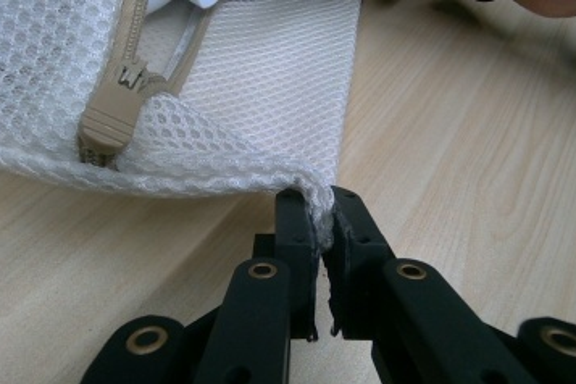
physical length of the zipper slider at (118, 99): 3cm.
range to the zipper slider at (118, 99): 9cm.
